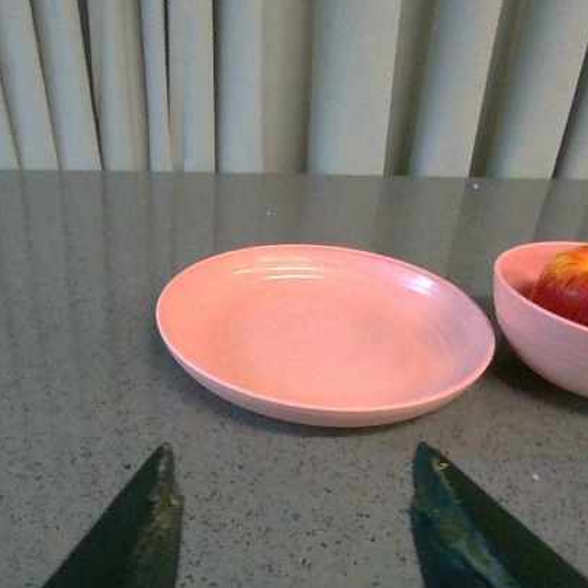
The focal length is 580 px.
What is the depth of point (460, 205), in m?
0.63
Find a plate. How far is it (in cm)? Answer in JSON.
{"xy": [333, 336], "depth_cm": 36.5}
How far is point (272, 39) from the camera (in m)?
0.65
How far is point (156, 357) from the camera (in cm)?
34.7
